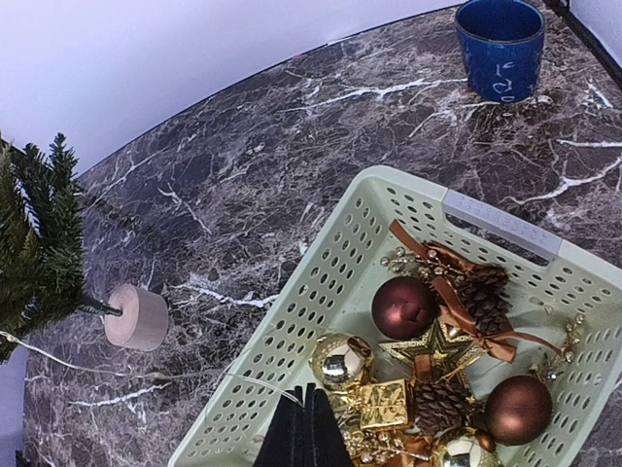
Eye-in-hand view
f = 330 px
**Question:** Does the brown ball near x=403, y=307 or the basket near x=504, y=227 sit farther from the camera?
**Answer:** the brown ball

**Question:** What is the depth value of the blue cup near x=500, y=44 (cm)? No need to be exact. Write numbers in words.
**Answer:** twenty-two centimetres

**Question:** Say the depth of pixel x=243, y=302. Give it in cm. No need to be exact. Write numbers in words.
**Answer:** thirty-four centimetres

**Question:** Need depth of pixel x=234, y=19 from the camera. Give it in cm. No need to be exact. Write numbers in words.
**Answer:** forty-three centimetres

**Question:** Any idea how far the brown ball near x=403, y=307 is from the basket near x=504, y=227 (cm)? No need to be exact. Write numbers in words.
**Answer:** nine centimetres

